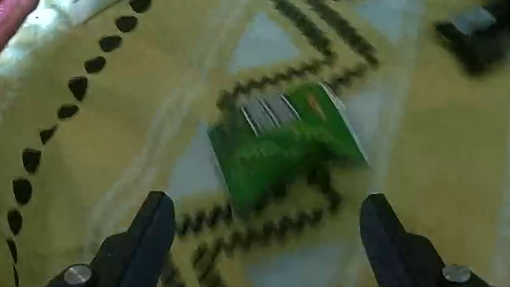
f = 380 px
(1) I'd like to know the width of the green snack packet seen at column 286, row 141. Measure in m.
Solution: The green snack packet seen at column 286, row 141: about 0.04 metres.
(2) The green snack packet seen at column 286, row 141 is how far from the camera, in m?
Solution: Looks like 0.13 metres.
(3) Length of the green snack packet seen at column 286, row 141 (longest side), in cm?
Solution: Best guess, 5 centimetres.
